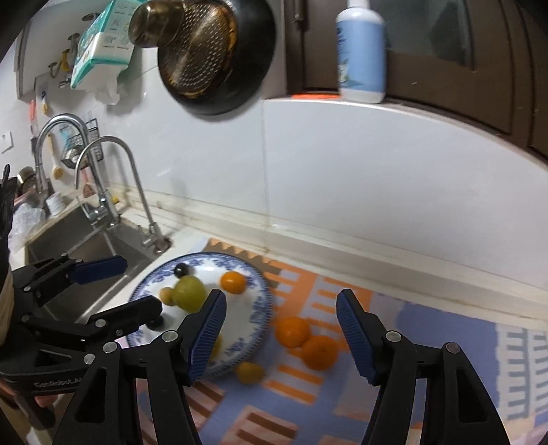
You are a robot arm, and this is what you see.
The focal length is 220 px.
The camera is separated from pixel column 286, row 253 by 36.6 centimeters.
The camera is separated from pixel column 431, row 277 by 25.4 centimeters.
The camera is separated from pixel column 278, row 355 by 22.0 centimeters.
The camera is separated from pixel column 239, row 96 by 25.9 centimeters.
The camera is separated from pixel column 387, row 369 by 5.7 centimeters.
